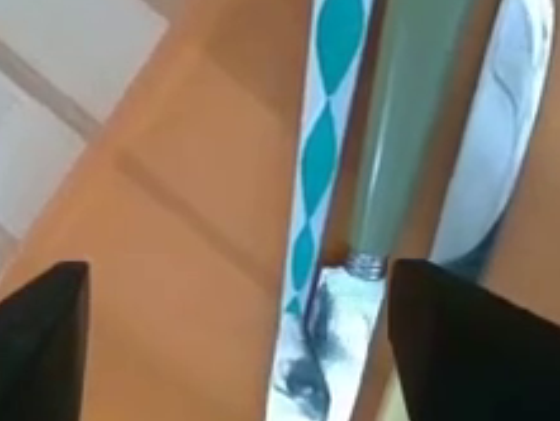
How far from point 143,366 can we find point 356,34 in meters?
0.131

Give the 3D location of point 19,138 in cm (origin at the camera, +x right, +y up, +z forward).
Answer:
(-7.5, 2.1, 22.7)

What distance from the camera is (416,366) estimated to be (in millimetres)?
101

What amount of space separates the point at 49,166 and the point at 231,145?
0.180 ft

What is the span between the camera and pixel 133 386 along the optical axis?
269 mm

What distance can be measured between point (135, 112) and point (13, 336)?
0.482ft

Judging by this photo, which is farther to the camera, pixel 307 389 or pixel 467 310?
pixel 307 389

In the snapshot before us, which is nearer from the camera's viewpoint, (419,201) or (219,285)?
(419,201)

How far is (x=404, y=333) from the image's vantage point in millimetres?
105

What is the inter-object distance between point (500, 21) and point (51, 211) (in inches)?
5.28

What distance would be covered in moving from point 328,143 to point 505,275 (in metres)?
0.060

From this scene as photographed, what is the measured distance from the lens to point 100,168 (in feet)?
0.752

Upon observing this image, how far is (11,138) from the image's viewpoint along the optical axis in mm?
228

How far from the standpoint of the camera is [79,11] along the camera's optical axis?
0.206 metres

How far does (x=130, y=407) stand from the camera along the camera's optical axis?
0.274m

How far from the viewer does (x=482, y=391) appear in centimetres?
8.6

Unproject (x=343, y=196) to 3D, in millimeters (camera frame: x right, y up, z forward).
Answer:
(16, 4, 222)

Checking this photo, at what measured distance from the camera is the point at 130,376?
0.876 feet

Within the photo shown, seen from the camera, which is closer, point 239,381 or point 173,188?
point 173,188

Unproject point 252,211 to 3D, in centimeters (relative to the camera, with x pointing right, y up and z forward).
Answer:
(-0.8, 0.0, 22.9)

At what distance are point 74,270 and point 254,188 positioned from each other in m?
0.127

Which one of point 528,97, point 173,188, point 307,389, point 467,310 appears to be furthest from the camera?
point 307,389

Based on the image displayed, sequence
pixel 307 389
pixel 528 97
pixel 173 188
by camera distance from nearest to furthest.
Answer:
pixel 528 97 < pixel 173 188 < pixel 307 389
